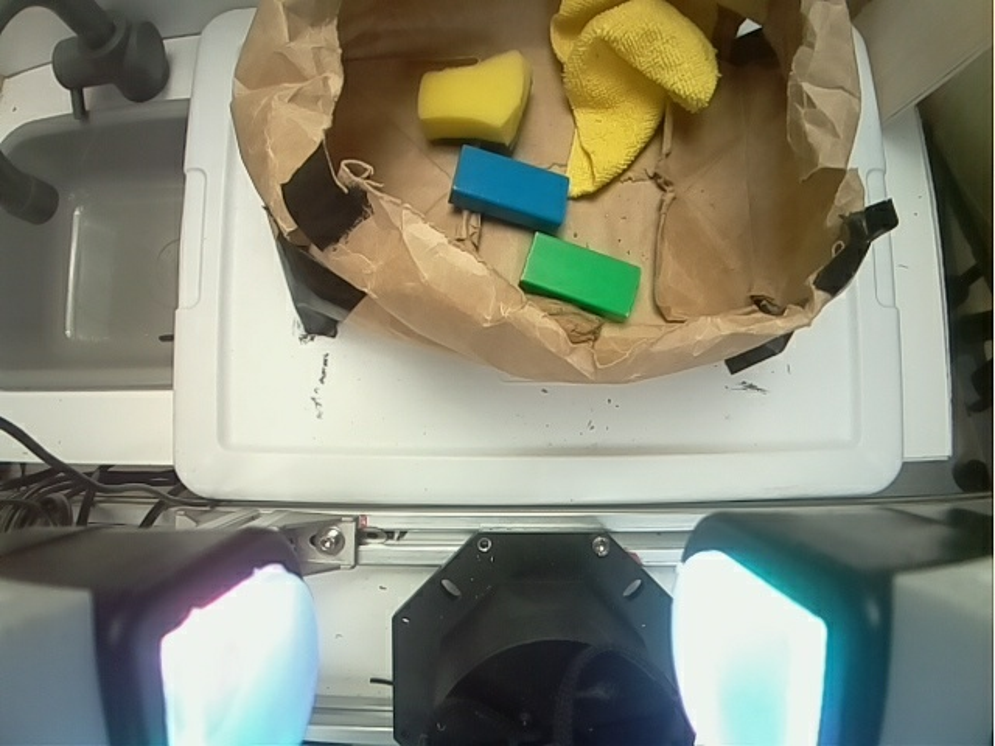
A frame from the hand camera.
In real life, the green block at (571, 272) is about 2.3 inches long.
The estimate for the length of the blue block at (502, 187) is 2.4 inches.
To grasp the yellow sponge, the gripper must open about 1.4 inches.
